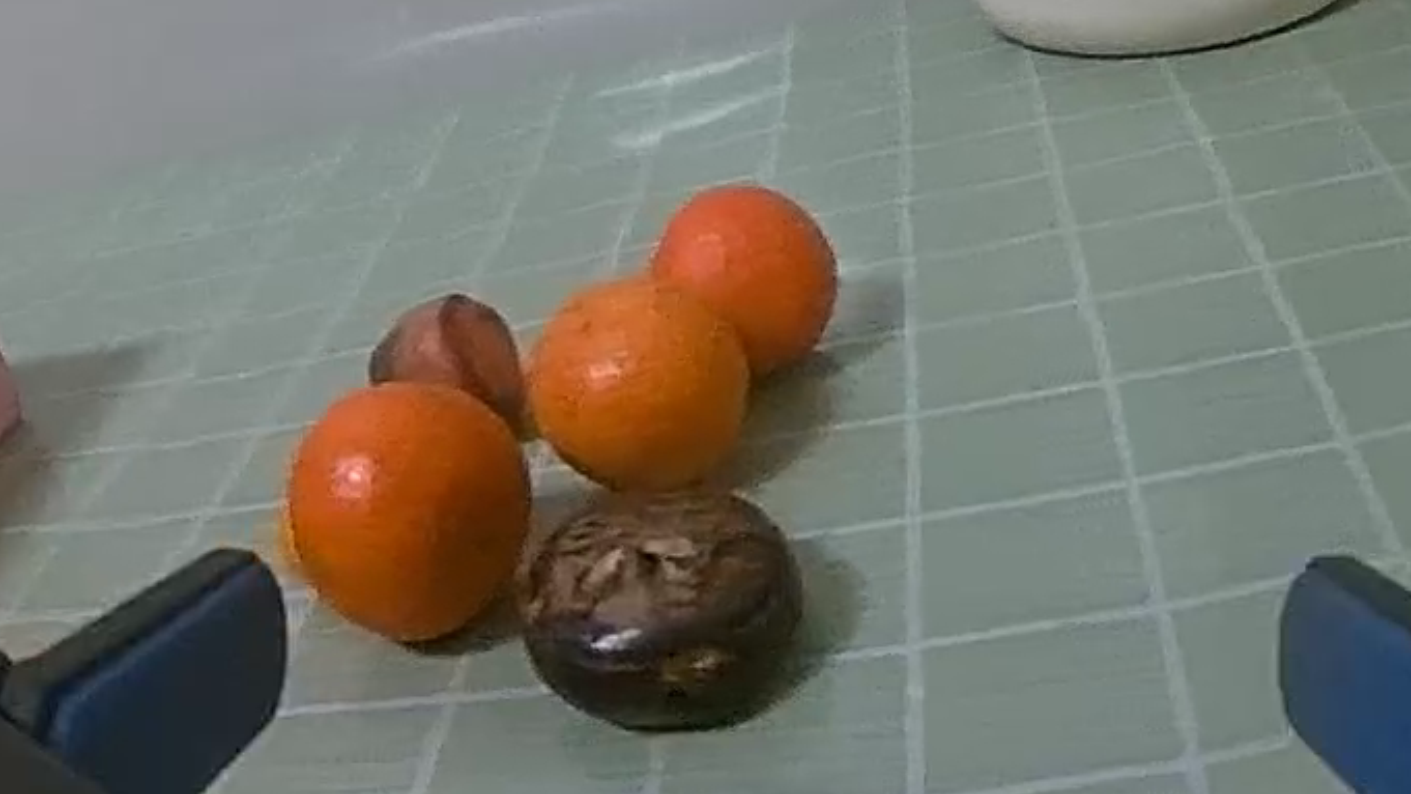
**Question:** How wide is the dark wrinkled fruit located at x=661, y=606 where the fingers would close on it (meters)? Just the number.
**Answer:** 0.041

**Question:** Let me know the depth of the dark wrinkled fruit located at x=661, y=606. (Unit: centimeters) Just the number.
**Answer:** 21.2

